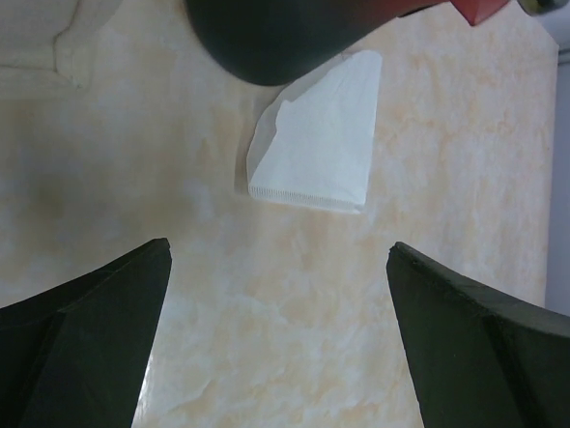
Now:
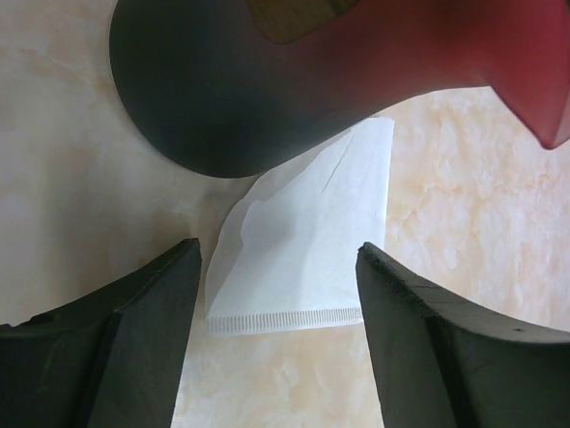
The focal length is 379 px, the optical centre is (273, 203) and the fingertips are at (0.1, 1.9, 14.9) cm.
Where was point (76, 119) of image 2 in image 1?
[162, 31]
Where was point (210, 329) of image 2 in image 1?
[251, 194]
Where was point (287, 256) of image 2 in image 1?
[304, 149]
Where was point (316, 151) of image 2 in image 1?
[326, 68]
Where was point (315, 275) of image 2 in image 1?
[322, 169]
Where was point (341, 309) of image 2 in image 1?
[339, 201]
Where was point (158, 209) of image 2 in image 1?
[216, 104]
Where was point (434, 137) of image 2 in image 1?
[412, 77]
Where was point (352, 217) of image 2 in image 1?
[349, 128]
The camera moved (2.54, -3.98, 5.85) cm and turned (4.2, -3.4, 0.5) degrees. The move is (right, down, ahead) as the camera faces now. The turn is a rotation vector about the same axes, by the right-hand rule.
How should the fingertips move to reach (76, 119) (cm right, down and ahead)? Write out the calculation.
Match in image 1: (162, 31)
Lens distortion: small
Corrected for the turn = (162, 31) rotated by (-4.2, 3.4, -0.5) degrees = (188, 67)
Parallax in x = 188 - 76 = 112 px
Pixels from centre = 188 - 273 = -85 px
Depth = (focal length × move right - pixels from centre × move ahead) / parallax = (379 × 2.54 - (-85) × 5.85) / 112 = (962.66 - (-497.25)) / 112 = 1459.91 / 112 = 13.0 cm
Right of the camera = (x - centre x) × depth / focal length = (76 - 273) × 13.0 / 379 = -6.8 cm
Down from the camera = (y - centre y) × depth / focal length = (119 - 203) × 13.0 / 379 = -2.9 cm
Offset = (right, down, depth) - fingertips = (-6.8, -2.9, 13.0) - (0.1, 1.9, 14.9) = (-6.9, -4.8, -1.9) cm
Would closing now pinch that exact spot? no
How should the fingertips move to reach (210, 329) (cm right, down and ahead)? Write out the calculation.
Match in image 1: (251, 194)
Lens distortion: small
Corrected for the turn = (251, 194) rotated by (-4.2, 3.4, -0.5) degrees = (274, 222)
Parallax in y = 222 - 329 = -107 px
Pixels from centre = 222 - 203 = 19 px
Depth = (focal length × move down - pixels from centre × move ahead) / parallax = (379 × (-3.98) - 19 × 5.85) / (-107) = (-1508.42 - 111.15) / (-107) = -1619.57 / (-107) = 15.1 cm
Right of the camera = (x - centre x) × depth / focal length = (210 - 273) × 15.1 / 379 = -2.5 cm
Down from the camera = (y - centre y) × depth / focal length = (329 - 203) × 15.1 / 379 = 5.0 cm
Offset = (right, down, depth) - fingertips = (-2.5, 5.0, 15.1) - (0.1, 1.9, 14.9) = (-2.6, 3.1, 0.2) cm
Would closing now pinch that exact spot? no
